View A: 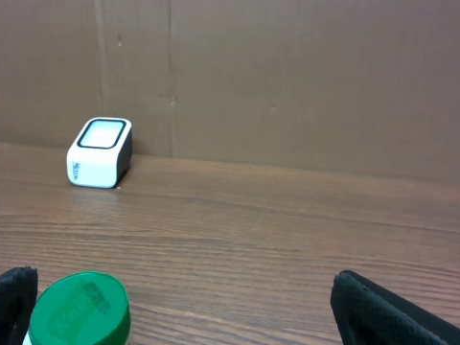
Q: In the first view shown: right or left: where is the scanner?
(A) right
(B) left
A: B
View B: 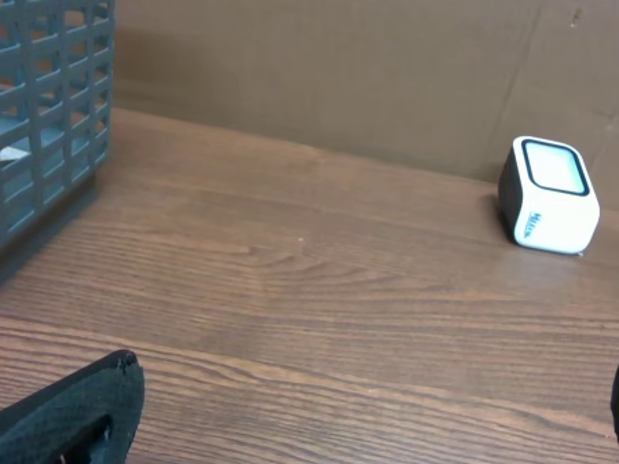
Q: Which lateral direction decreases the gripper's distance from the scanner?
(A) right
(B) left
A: A
